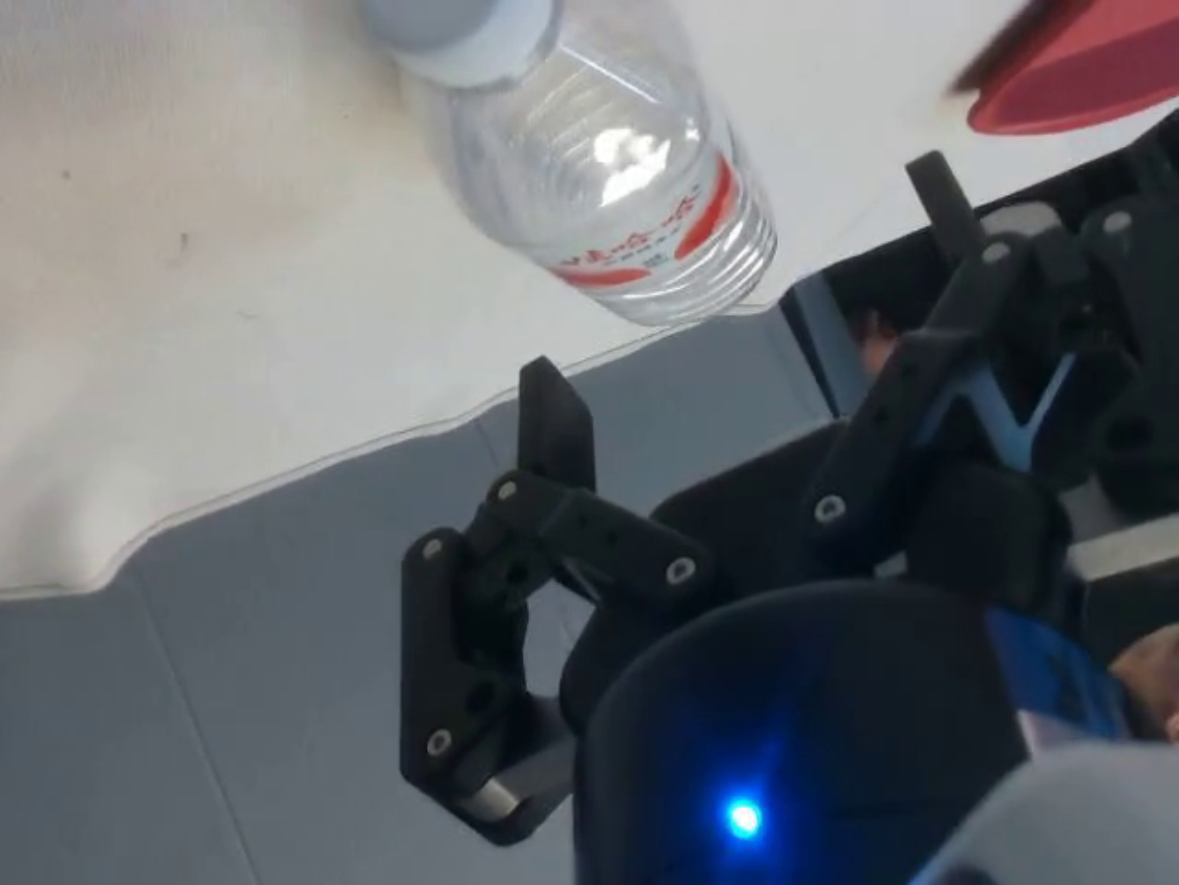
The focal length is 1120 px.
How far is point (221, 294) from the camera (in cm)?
34.7
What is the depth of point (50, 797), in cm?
107.4
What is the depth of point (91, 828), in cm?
107.0
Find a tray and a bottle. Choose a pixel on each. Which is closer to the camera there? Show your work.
Tray: at (1087, 76), depth ≈ 50.8 cm
Bottle: at (599, 176), depth ≈ 22.9 cm
Compare the depths: 22.9 < 50.8
Answer: bottle
